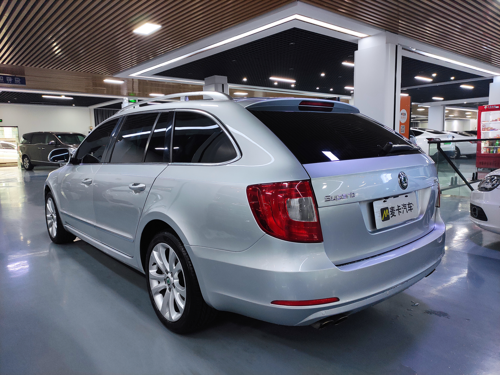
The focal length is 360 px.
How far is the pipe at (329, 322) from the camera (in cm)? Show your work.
Edge pixels: (311, 326), (348, 316)
Physical size ≈ 18.0 cm
Apparent size = √((348 − 311)² + (326 − 316)²) = 38 px
Depth = focal length × physical size ÷ apparent size = 360 × 18.0 ÷ 38 = 170.5 cm
